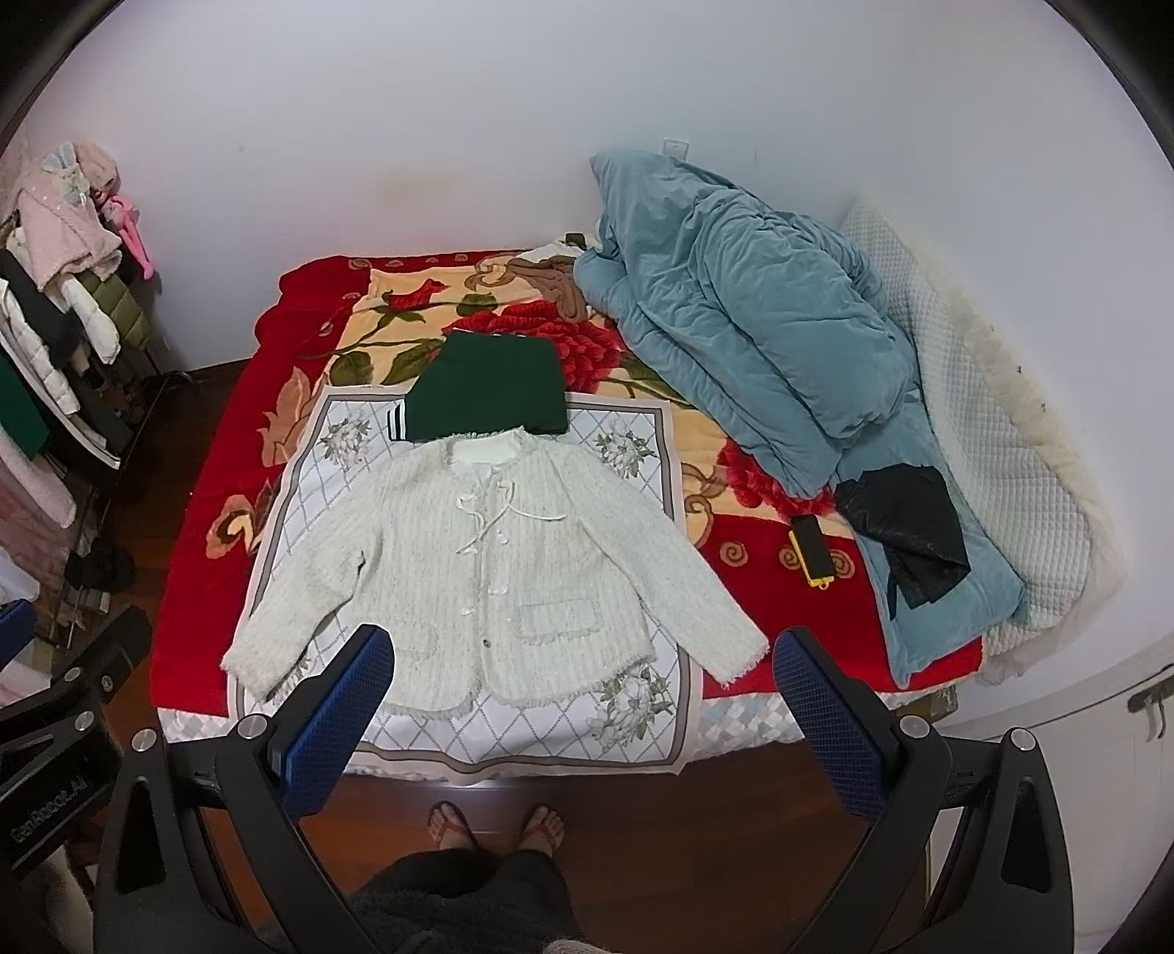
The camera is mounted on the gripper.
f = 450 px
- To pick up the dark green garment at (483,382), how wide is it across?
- 331 millimetres
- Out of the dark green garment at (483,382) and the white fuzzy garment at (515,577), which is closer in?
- The white fuzzy garment
